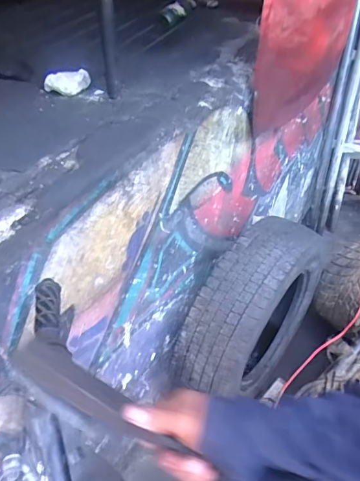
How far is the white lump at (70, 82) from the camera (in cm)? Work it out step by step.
Opposite edges: (43, 87), (91, 80)
Actual size ≈ 11.3 cm
Size in pixels = sqrt((91 - 43)^2 + (87 - 80)^2) = 49 px
Focal length ≈ 410 px
Distance = focal length * actual size / size in pixels = 410 * 11.3 / 49 = 94.6 cm
